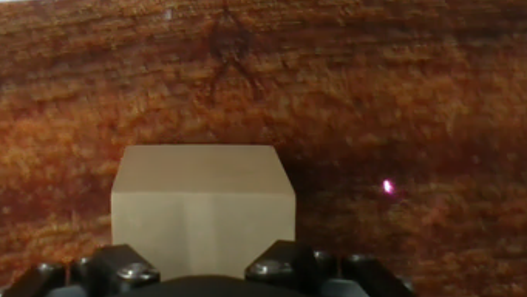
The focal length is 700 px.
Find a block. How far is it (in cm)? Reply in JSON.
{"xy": [201, 195], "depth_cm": 19.2}
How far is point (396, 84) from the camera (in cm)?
28.2
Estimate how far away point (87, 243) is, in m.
0.28
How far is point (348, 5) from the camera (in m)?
0.28
